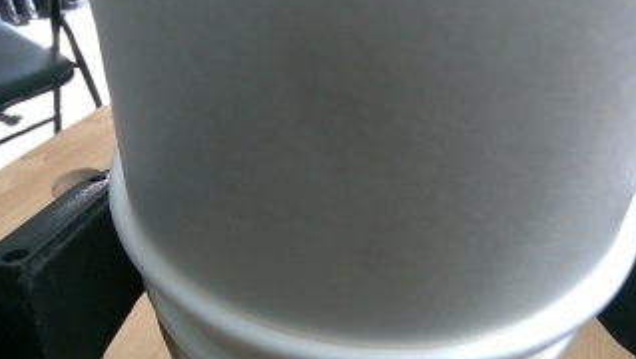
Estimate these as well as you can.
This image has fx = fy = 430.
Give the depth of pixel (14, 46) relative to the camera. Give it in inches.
38.7 in.
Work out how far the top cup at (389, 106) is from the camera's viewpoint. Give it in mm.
Estimated at 40 mm.
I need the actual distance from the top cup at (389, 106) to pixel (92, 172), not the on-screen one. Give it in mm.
It comes to 461 mm.
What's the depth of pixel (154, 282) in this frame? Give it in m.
The depth is 0.063 m.
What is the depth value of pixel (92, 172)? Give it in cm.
Estimated at 43.5 cm.
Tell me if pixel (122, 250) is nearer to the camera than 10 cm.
yes
